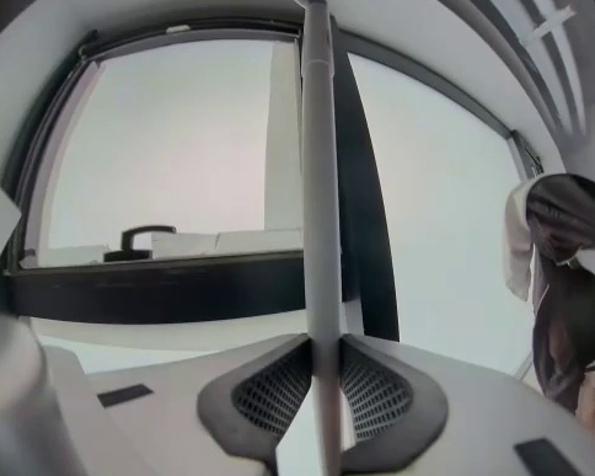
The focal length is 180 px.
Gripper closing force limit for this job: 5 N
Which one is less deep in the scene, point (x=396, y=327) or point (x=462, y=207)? point (x=396, y=327)
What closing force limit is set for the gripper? 5 N
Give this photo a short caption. Gripper view of a bright, dark-framed window
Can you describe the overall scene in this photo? This is a wide, curved view past a pale gripper with two dark, mesh-patterned fingertips and a light pole running up the middle. Beyond it are large bright panes with dark frames, and a dark object with a loop shape sits near the bottom of the left one. Dark and light cloth-like material shows at the right edge.
